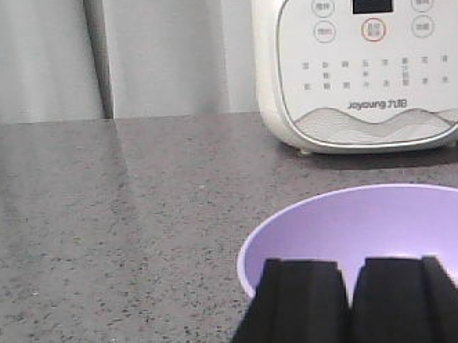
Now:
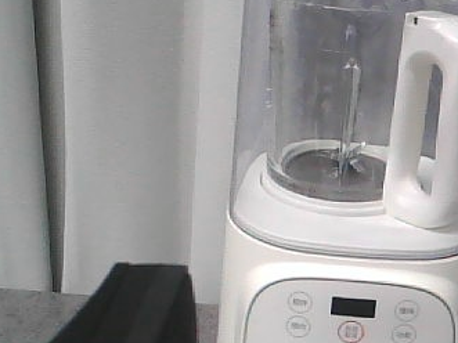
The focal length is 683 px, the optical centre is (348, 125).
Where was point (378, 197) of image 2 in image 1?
out of view
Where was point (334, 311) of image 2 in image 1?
[355, 10]
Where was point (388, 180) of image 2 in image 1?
out of view
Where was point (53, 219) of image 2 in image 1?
[96, 49]
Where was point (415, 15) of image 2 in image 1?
out of view
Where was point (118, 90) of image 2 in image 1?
out of view
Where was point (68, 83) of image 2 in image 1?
out of view
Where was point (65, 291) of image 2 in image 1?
[116, 116]
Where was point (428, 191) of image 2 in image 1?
out of view
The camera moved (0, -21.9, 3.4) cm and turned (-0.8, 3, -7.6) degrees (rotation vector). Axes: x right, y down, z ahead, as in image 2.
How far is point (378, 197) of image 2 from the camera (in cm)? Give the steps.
Match in image 1: out of view, so can't triangulate
Depth by eye: about 51.6 cm
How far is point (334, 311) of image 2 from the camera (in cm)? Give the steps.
Match in image 1: (355, 10)
Lens distortion: small
Corrected for the turn = (355, 10) rotated by (0.8, -3, 7.6) degrees = (335, 0)
Parallax in y = 0 - 311 = -311 px
Pixels from centre = 0 - 125 = -125 px
Depth = (focal length * move down - pixels from centre * move ahead) / parallax = (683 * (-21.9) - (-125) * 3.4) / (-311) = (-14957.7 - (-425)) / (-311) = -14532.7 / (-311) = 46.7 cm
